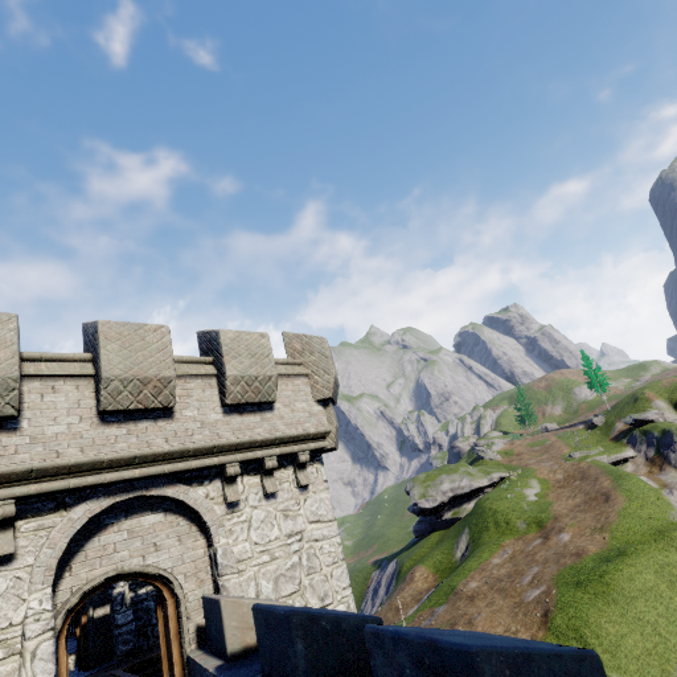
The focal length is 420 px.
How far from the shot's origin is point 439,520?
5351cm

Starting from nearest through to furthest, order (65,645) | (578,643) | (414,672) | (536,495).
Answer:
(414,672), (65,645), (578,643), (536,495)

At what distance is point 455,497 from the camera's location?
171ft

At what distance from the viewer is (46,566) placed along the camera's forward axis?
291 inches

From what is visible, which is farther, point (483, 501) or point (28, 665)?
point (483, 501)

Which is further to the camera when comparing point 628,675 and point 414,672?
point 628,675

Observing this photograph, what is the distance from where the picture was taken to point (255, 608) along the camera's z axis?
5723mm

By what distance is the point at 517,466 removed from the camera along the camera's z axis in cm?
5472

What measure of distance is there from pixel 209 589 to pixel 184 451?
298 centimetres

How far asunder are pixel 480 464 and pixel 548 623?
38726mm

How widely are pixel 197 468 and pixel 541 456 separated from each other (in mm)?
57234

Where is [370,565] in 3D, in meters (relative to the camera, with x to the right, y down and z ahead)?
(5.18, 35.64, 64.06)

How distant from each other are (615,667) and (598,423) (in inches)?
1854

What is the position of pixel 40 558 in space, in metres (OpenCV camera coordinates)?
(-4.98, 3.75, 7.38)

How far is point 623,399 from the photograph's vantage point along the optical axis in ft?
201

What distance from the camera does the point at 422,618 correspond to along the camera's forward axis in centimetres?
3174

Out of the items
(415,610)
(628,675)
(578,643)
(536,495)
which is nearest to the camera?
(628,675)

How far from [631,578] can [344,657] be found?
28.1 m

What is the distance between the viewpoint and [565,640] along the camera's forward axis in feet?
74.8

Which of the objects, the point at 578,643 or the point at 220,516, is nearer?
the point at 220,516

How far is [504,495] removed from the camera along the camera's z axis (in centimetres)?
4436

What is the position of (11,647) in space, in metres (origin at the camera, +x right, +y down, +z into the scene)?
(-5.06, 4.84, 6.78)

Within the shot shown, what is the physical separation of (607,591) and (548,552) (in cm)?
789
